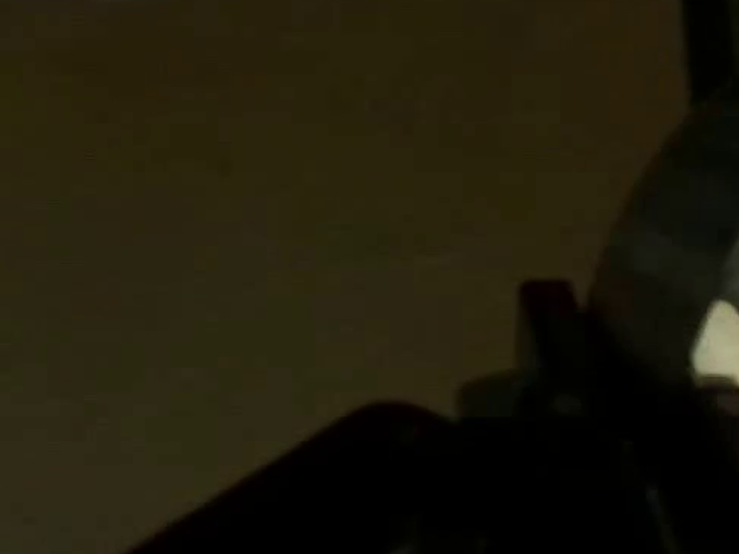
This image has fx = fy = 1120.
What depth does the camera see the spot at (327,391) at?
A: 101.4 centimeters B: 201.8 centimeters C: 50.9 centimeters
C
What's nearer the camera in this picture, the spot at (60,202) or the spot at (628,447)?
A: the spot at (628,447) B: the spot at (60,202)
A
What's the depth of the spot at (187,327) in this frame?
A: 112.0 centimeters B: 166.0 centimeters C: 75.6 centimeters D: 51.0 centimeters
D
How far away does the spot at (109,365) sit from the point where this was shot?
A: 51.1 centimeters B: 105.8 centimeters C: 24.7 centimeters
A
